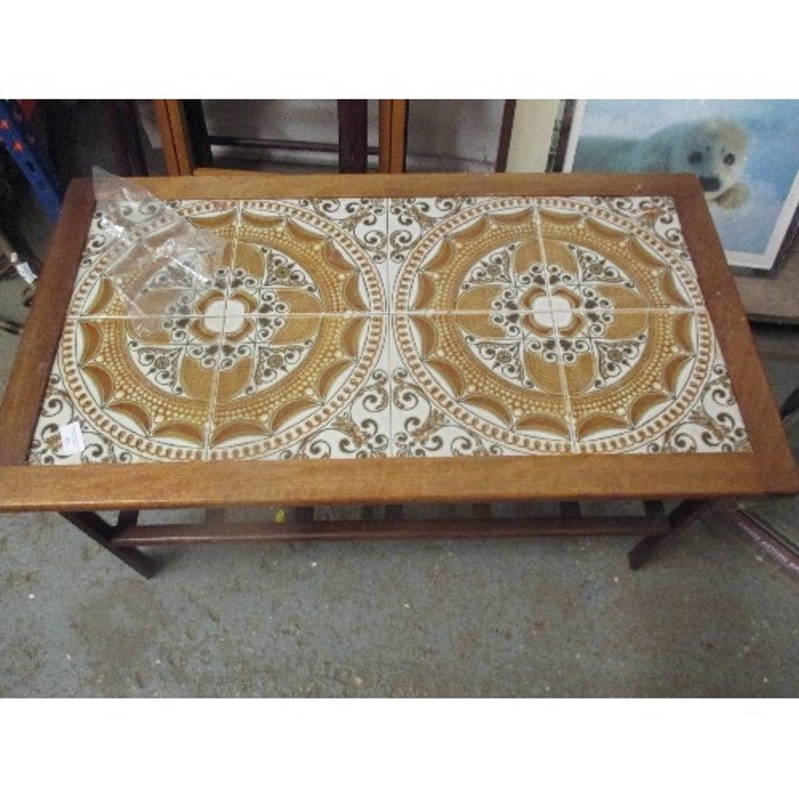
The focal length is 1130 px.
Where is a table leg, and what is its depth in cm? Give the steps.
Location: (107, 537)
Edges: (61, 513), (154, 569)
Span in pixels = sqrt((154 - 61)^2 + (569 - 513)^2) = 109 px
Physical span: about 13.8 cm
Distance from the camera = focal length * physical span / span in pixels = 1130 * 13.8 / 109 = 143.1 cm
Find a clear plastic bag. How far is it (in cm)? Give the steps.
Location: (152, 246)
Edges: (95, 166), (184, 291)
Span in pixels = sqrt((184 - 95)^2 + (291 - 166)^2) = 153 px
Physical span: about 19.6 cm
Distance from the camera = focal length * physical span / span in pixels = 1130 * 19.6 / 153 = 144.8 cm
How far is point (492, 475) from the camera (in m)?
1.269
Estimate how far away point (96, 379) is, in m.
1.333
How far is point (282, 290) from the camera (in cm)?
140.8
